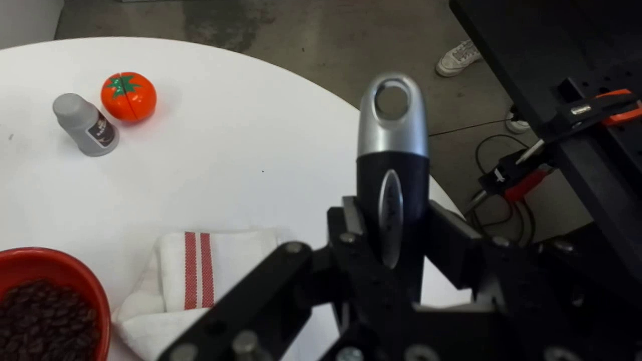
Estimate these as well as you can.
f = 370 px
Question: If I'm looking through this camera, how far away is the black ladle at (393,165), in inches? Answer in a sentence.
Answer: Relative to the camera, the black ladle at (393,165) sits at a depth of 5.8 in.

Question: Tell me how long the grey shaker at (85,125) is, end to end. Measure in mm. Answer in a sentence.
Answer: Taking its longest dimension, the grey shaker at (85,125) measures about 77 mm.

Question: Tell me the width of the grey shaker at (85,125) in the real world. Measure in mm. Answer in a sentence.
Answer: The grey shaker at (85,125) is approximately 40 mm in width.

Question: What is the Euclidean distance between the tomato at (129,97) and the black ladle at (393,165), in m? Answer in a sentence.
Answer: distance from the tomato at (129,97) to the black ladle at (393,165) is roughly 0.373 m

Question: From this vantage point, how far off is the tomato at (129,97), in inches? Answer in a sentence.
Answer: From where the picture was taken, the tomato at (129,97) is about 16.4 in away.

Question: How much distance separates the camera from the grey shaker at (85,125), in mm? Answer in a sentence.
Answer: From the viewpoint of this photo, the grey shaker at (85,125) is 382 mm away.

